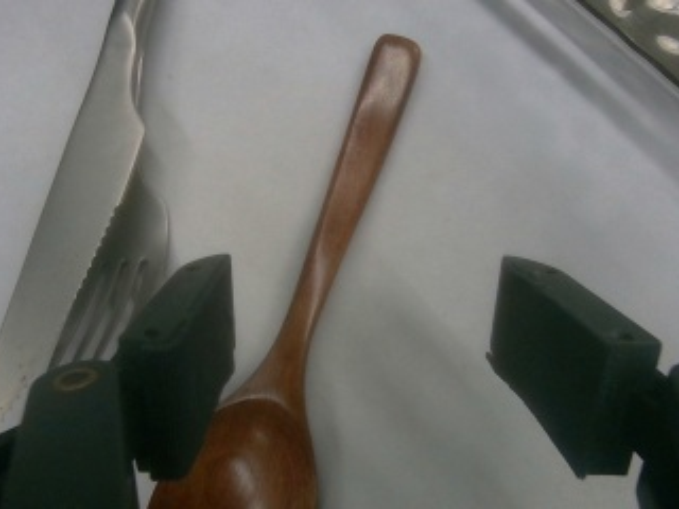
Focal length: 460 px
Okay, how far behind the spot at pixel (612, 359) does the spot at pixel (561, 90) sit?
8.8 cm

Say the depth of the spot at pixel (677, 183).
14.8 cm

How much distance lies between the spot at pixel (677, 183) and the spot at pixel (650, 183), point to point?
0.9 cm

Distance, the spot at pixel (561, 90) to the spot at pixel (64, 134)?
16.3 cm

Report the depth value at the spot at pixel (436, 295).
13.9 cm

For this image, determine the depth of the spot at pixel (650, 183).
14.8 cm

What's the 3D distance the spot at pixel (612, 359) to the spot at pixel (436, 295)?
7.5 cm

